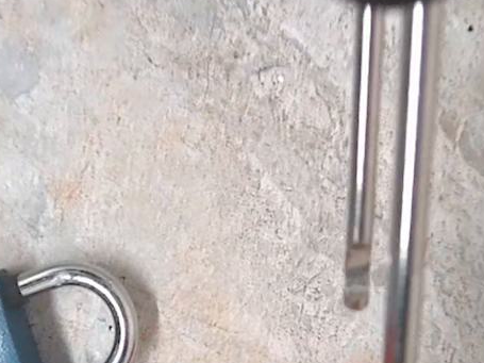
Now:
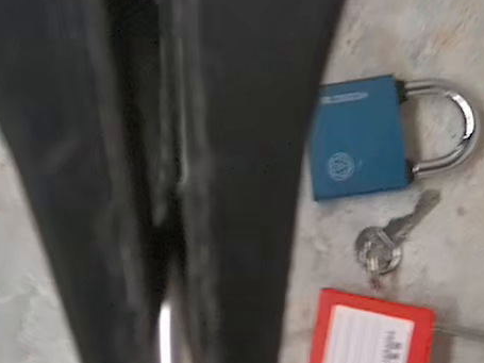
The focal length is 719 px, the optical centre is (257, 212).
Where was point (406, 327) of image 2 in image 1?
out of view
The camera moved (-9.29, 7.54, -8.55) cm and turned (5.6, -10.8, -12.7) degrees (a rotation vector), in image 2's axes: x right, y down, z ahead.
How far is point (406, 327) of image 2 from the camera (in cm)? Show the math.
Same point in image 1: out of view, so can't triangulate
Estimated depth: about 27.4 cm
